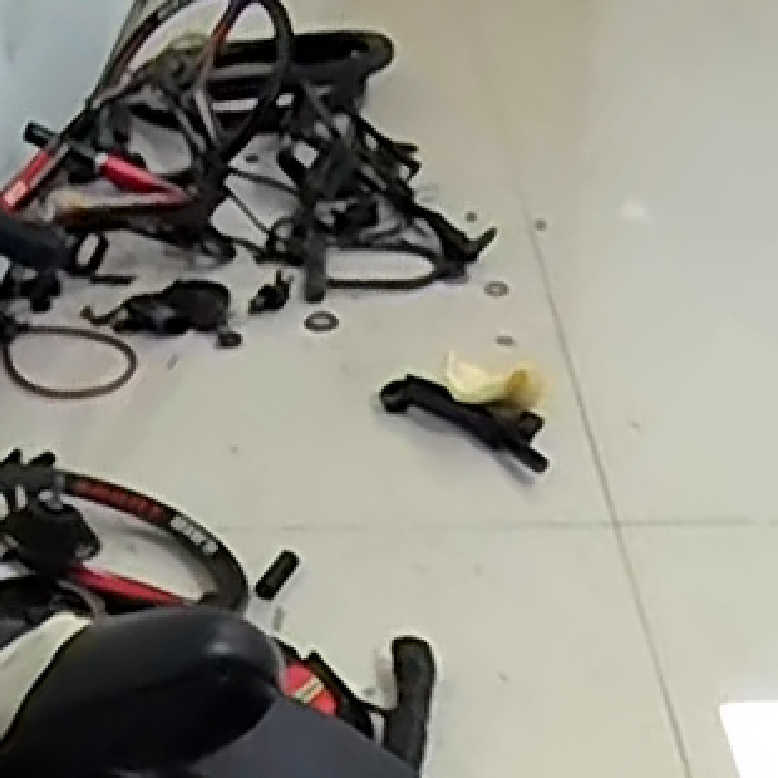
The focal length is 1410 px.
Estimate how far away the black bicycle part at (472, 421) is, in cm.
173.4
